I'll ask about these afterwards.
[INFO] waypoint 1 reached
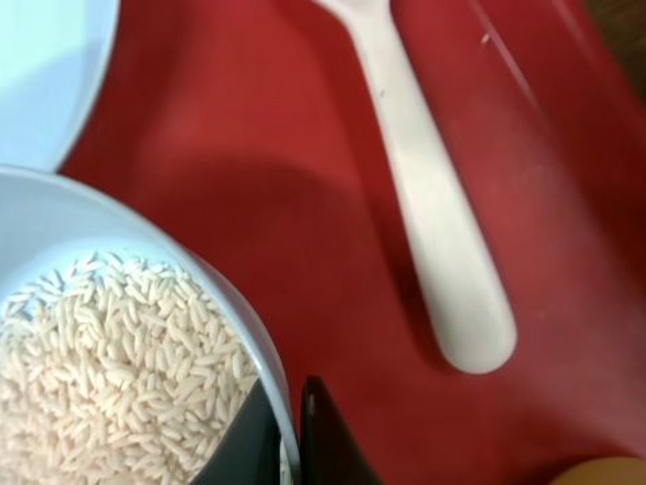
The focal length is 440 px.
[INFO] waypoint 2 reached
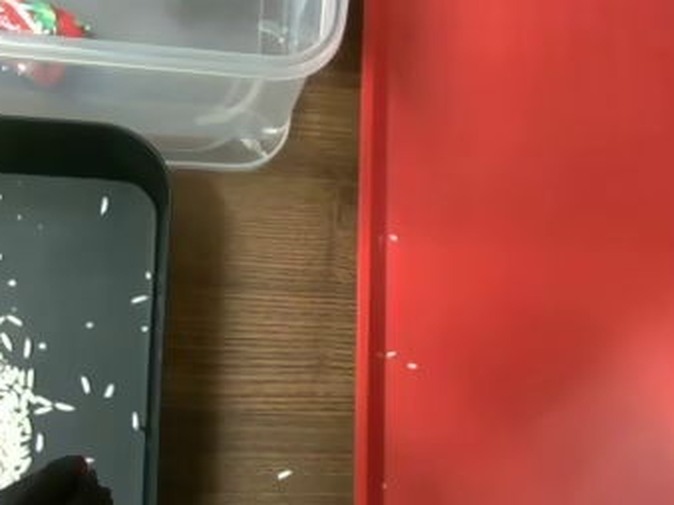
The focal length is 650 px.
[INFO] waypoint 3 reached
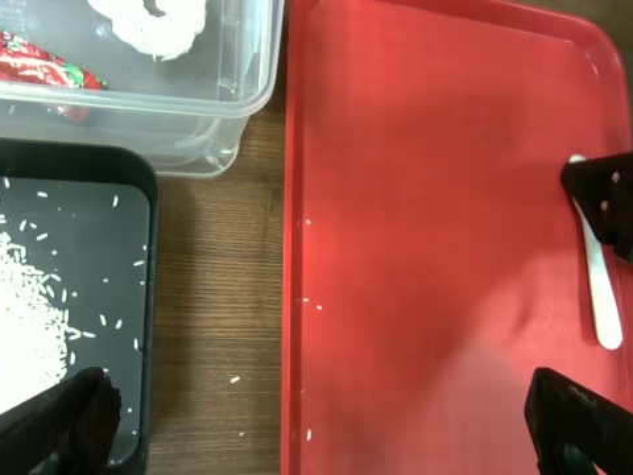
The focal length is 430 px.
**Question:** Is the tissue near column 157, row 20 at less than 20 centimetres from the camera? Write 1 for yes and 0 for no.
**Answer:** 0

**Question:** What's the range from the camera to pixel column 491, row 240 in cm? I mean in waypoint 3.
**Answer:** 32.6 centimetres

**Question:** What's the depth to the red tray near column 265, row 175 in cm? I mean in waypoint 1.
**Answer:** 12.7 centimetres

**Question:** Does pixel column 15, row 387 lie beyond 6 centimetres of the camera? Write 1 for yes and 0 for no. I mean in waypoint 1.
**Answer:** 1

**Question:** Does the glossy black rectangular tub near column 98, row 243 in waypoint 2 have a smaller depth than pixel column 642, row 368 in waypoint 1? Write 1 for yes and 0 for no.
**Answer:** 0

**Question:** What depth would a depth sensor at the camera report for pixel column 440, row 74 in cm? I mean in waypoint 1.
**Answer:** 13.0 centimetres

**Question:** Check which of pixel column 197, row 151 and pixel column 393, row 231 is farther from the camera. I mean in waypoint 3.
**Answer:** pixel column 393, row 231

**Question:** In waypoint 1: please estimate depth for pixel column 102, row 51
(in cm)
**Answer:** 11.5 centimetres

